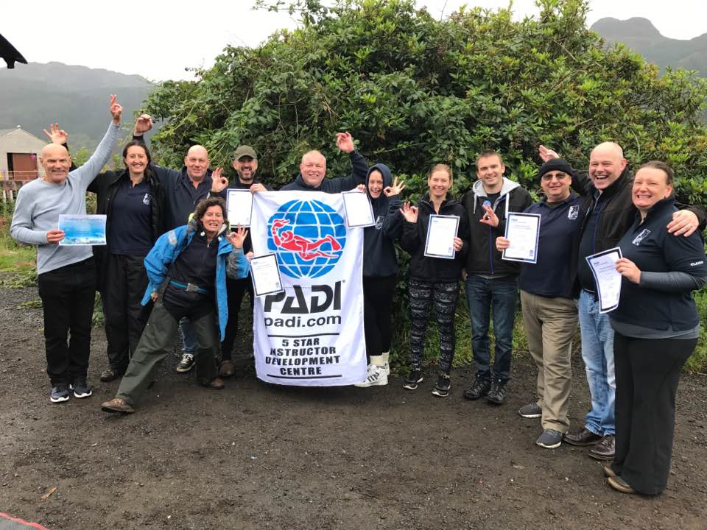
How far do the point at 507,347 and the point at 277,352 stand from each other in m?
2.08

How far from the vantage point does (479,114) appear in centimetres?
676

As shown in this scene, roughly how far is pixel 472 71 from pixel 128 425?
6.05m

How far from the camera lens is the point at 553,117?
697cm

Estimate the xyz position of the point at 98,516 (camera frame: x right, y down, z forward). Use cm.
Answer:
(-149, 147, 311)

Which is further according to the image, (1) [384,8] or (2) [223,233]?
(1) [384,8]

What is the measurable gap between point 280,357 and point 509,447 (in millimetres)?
2094

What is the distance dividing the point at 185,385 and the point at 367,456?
87.7 inches

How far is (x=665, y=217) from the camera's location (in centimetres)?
320

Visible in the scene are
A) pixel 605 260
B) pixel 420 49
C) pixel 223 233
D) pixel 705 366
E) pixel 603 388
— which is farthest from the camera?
pixel 420 49

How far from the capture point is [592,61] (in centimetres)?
788

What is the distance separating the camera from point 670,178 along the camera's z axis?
320 cm

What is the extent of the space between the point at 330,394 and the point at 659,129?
611 centimetres

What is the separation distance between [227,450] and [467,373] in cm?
283

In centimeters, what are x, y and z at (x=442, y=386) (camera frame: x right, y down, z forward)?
(85, 116, 505)

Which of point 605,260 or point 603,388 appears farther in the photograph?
point 603,388

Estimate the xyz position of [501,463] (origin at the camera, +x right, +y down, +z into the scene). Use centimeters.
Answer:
(106, 143, 383)

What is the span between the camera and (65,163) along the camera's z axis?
4.59 m

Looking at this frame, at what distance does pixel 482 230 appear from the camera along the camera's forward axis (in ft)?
15.3

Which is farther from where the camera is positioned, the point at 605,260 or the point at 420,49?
the point at 420,49

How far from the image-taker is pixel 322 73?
22.7 ft

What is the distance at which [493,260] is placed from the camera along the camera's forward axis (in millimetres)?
4586

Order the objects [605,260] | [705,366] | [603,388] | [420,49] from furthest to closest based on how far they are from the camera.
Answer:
1. [420,49]
2. [705,366]
3. [603,388]
4. [605,260]
